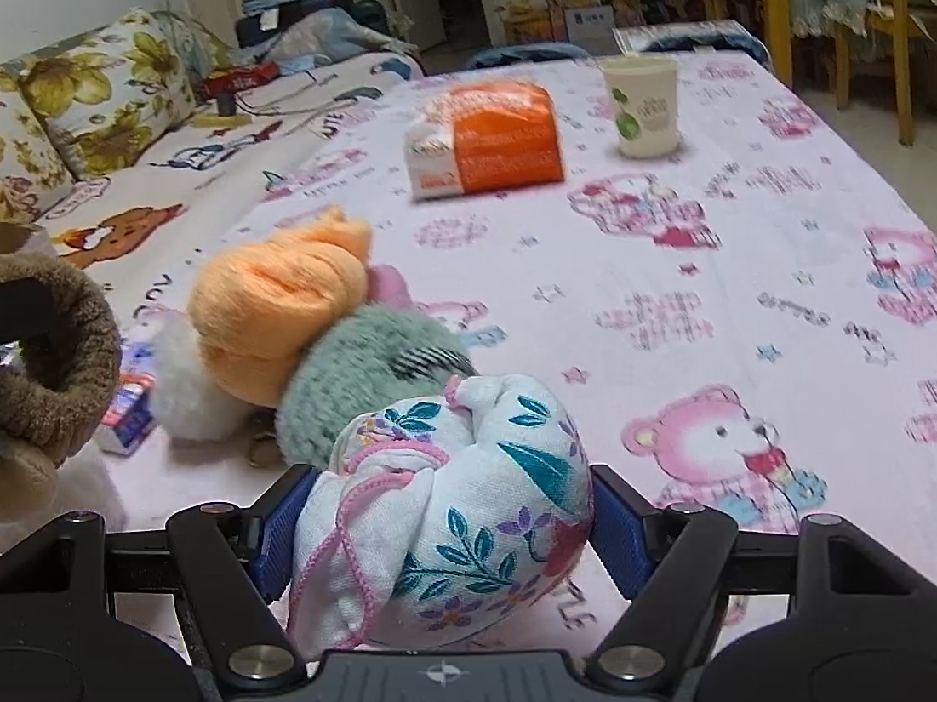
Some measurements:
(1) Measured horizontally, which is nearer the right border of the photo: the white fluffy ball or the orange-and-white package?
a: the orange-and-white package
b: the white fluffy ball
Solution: a
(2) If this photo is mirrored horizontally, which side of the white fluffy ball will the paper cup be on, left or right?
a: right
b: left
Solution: b
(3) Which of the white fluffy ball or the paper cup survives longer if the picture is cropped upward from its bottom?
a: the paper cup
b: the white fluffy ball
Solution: a
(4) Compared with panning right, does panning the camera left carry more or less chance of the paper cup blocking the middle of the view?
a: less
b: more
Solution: a
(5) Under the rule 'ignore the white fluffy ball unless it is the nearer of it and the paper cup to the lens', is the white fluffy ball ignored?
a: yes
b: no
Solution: b
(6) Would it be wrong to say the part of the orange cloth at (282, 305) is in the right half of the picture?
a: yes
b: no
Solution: a
